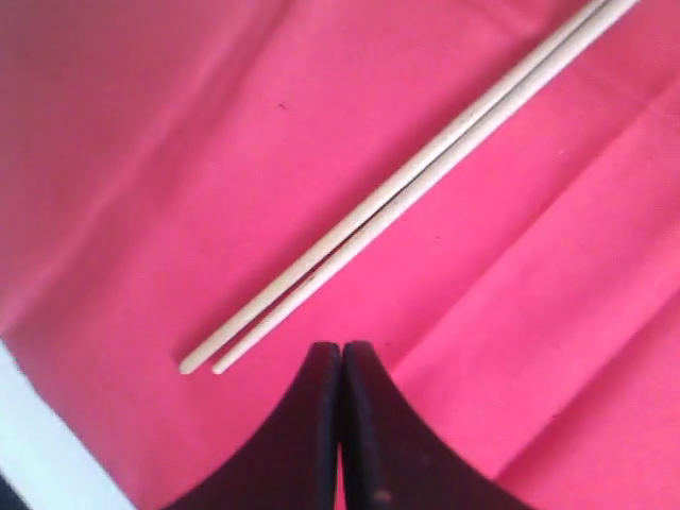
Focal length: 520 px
Measure the straight-line distance from the spot at pixel [203, 99] to the spot at pixel [220, 242]. (in cm) Roughly is fine.
Answer: 7
I want to know how far the spot at pixel [203, 99] is from the camera. (in cm) Roughly is fine.
Answer: 24
Checking: how far is the spot at pixel [420, 289] from my camera right now? (in cm) Roughly is fine.
Answer: 21
Distance, the spot at pixel [227, 281] to the spot at pixel [587, 349]? (in cm) Roughly is fine.
Answer: 15
Guess how far the spot at pixel [220, 242] is from the lens. (in cm) Roughly is fine.
Answer: 24
Quick one: depth of the spot at pixel [587, 349]? (in cm) Roughly is fine.
Answer: 20
Estimate how far from the lens the spot at pixel [179, 225] is. (in cm) Roughly is fine.
Answer: 24
